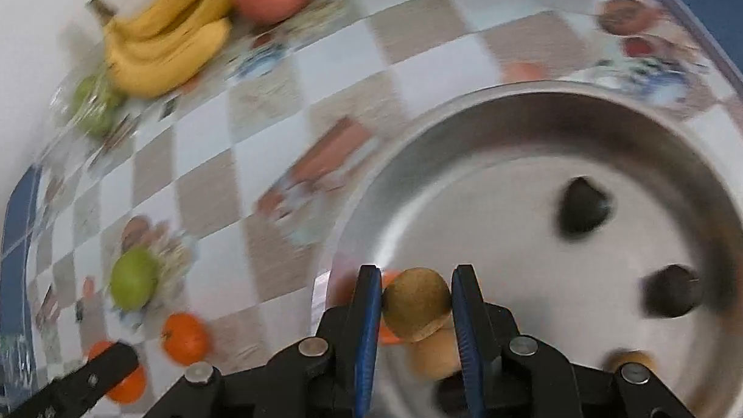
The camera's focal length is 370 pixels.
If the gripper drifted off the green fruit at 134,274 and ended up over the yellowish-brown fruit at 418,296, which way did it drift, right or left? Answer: Right.
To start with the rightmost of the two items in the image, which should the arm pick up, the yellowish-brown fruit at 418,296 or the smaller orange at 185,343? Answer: The yellowish-brown fruit.
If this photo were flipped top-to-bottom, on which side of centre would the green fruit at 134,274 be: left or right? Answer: Left.
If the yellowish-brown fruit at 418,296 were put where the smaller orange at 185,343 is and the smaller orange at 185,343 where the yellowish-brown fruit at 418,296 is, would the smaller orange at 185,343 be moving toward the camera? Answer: Yes.
